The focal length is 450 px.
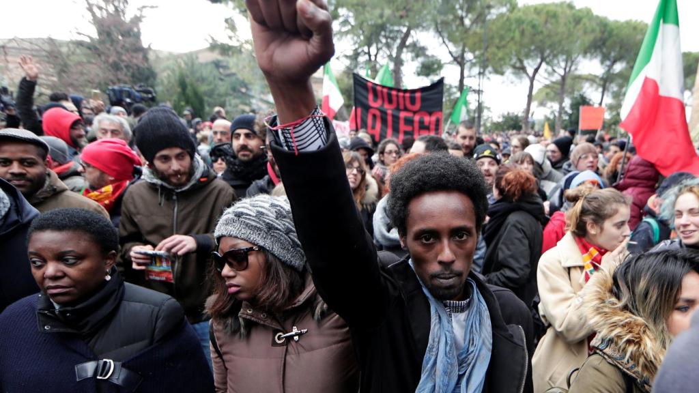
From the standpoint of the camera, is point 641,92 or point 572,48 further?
point 572,48

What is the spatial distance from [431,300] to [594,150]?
5710mm

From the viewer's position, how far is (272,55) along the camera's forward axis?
37.2 inches

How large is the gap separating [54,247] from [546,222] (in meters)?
3.84

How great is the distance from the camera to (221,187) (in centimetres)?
296

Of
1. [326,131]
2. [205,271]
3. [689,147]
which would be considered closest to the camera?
[326,131]

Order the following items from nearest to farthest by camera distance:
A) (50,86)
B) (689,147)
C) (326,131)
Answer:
1. (326,131)
2. (689,147)
3. (50,86)

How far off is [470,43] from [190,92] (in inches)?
697

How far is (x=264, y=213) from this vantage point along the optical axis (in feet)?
6.01

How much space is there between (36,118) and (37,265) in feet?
13.3

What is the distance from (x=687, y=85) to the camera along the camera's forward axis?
38.8m

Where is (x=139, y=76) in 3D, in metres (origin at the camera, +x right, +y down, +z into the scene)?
(-9.13, -5.24, 19.67)

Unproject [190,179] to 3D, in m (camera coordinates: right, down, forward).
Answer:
(-1.00, -0.11, 2.84)

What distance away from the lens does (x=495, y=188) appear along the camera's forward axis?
350cm

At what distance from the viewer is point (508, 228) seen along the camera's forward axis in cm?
318

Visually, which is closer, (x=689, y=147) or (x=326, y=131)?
(x=326, y=131)

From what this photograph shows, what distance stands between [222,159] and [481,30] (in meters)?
28.4

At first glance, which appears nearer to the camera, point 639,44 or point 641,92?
point 641,92

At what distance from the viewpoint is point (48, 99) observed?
38.2 ft

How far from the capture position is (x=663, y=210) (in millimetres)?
2965

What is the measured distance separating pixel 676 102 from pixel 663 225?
5.73 feet

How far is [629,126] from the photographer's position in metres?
4.54

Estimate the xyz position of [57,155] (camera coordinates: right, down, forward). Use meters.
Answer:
(-2.10, -0.30, 3.25)
